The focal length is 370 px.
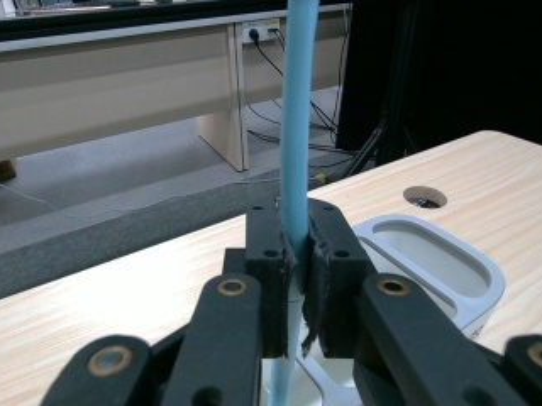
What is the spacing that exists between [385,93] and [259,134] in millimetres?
884

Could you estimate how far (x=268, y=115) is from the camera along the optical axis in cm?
217.7

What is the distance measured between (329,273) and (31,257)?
5.186 feet

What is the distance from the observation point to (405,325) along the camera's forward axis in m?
0.061

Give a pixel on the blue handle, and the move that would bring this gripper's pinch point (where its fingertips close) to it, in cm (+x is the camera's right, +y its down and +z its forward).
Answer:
(295, 127), offset (-0.1, -2.5, -2.8)

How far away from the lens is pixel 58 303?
1.050ft

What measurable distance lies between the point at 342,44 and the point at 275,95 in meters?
0.396

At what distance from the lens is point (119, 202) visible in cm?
166.0

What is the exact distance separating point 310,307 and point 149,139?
2.309m

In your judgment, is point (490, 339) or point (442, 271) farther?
point (490, 339)

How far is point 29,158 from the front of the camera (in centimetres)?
204.7

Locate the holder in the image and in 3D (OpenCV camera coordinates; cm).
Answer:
(444, 269), at (9.4, 3.6, 20.2)

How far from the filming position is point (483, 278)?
0.183 meters

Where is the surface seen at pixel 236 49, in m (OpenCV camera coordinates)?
(-0.143, -0.627, 1.498)

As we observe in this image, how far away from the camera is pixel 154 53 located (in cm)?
137.4

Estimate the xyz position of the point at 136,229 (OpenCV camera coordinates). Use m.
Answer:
(-0.553, 0.107, 1.491)

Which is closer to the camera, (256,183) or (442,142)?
(442,142)

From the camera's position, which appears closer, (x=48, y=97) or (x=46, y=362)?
(x=46, y=362)

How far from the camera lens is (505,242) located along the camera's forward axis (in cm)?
37.7
